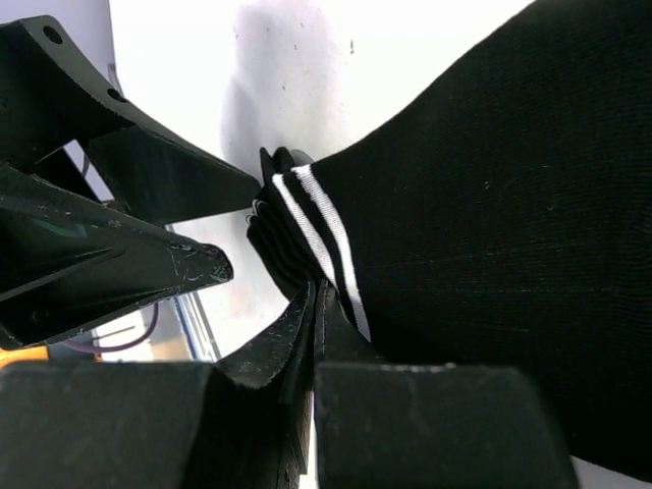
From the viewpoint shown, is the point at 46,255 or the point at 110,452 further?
the point at 46,255

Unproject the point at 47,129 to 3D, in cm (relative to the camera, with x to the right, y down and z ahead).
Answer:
(-12.5, -4.9, 17.3)

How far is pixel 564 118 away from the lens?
69 mm

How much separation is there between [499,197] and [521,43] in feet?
0.094

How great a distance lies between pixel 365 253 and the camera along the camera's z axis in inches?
4.88

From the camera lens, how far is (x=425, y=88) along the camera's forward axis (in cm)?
9.7

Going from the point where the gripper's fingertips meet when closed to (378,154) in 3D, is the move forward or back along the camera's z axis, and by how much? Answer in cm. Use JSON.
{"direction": "back", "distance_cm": 3.6}

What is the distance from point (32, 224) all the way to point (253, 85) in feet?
0.340

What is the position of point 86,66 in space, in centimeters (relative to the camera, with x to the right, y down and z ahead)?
(-11.0, -7.8, 17.6)

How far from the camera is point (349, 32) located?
11.7 centimetres

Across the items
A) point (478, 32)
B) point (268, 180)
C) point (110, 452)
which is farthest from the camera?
point (268, 180)

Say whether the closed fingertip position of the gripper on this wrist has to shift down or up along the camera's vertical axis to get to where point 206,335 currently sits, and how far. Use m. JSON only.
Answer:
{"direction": "down", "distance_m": 0.066}

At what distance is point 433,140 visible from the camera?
94 millimetres

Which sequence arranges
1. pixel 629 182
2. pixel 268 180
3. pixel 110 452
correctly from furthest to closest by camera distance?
1. pixel 268 180
2. pixel 629 182
3. pixel 110 452

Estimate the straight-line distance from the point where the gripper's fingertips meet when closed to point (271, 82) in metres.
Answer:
0.089

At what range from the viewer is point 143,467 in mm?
29

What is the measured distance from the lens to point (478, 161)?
8.4 centimetres

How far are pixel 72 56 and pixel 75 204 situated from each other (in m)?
0.086

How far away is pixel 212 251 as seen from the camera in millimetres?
141

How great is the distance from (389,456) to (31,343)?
0.545 feet

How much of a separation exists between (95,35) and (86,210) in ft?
1.811

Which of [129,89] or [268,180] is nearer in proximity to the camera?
[268,180]

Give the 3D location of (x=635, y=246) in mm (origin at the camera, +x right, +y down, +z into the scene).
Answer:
(48, 1, 63)

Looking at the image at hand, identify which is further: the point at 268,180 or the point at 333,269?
the point at 268,180

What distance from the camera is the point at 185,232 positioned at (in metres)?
0.351

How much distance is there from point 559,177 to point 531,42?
0.98 inches

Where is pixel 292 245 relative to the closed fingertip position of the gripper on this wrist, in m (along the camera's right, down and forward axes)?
(-0.011, -0.017, 0.006)
